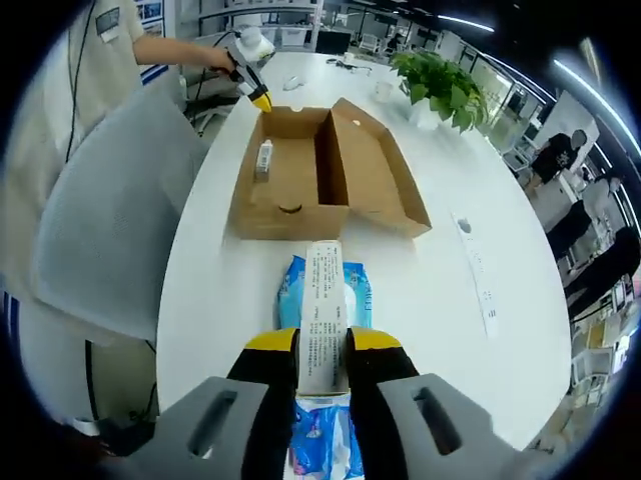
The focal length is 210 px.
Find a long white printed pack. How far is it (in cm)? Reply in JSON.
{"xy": [323, 310], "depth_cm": 12.4}
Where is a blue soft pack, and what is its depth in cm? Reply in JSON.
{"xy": [351, 295], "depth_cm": 26.7}
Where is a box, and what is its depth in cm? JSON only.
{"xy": [300, 175], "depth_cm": 40.9}
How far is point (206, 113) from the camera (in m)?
1.693
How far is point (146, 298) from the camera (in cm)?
24.1
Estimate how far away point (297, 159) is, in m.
0.433
